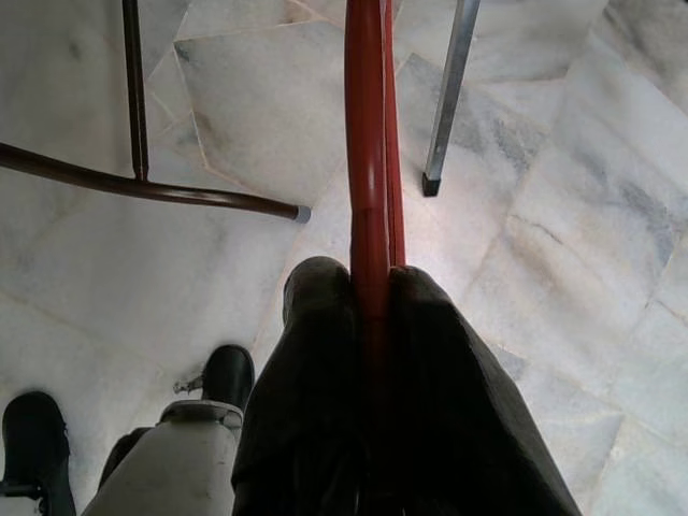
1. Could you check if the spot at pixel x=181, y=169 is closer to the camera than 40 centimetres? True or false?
False
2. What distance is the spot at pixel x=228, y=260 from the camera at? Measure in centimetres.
61.5 centimetres
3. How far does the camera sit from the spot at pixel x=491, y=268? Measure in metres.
0.668 metres
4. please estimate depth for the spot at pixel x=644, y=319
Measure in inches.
27.3 inches
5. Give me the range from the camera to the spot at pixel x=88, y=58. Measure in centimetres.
61.4 centimetres
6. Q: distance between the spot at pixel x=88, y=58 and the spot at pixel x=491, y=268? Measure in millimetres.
670 millimetres
